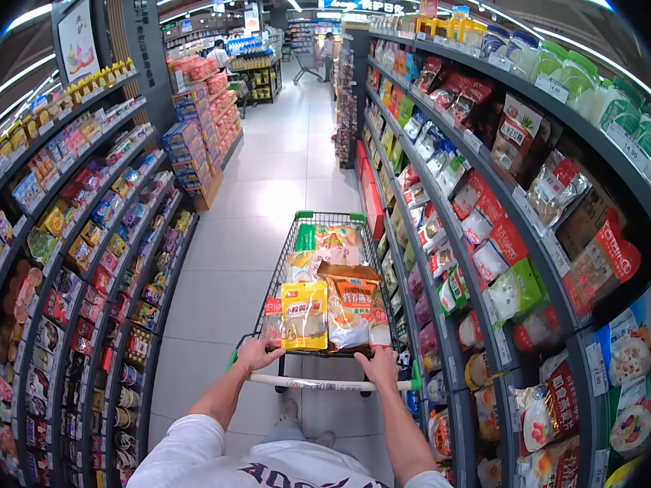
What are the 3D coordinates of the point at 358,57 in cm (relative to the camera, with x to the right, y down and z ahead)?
(32.6, -175.8, 186.2)

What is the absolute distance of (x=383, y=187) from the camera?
1.770 m

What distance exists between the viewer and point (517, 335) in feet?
1.620

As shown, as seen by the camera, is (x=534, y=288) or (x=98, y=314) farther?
(x=98, y=314)

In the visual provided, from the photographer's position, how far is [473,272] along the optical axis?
2.161 feet

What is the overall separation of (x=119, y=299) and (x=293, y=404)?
4.113ft

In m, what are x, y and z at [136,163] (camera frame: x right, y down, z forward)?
(-1.415, -0.635, 1.427)

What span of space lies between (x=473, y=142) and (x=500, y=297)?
448 mm

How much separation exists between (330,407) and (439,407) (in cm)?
71.2

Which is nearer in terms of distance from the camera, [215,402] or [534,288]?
[215,402]

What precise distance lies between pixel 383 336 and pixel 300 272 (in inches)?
16.28

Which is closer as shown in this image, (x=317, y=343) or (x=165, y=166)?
(x=317, y=343)

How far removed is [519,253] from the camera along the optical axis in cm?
51.6

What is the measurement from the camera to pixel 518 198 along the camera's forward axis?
45.4 centimetres

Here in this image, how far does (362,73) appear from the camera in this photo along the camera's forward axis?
198.5 cm

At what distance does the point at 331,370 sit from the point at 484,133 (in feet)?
4.740

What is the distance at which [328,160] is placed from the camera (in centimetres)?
293.3

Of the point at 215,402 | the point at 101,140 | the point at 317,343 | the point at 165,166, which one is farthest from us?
the point at 165,166

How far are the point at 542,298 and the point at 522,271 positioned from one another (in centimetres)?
9.3

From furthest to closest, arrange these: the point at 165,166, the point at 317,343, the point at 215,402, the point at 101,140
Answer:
the point at 165,166, the point at 101,140, the point at 317,343, the point at 215,402

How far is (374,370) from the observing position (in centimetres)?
56.0

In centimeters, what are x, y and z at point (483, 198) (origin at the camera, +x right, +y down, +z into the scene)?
(52.3, -15.5, 70.4)

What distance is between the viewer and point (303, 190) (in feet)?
8.607
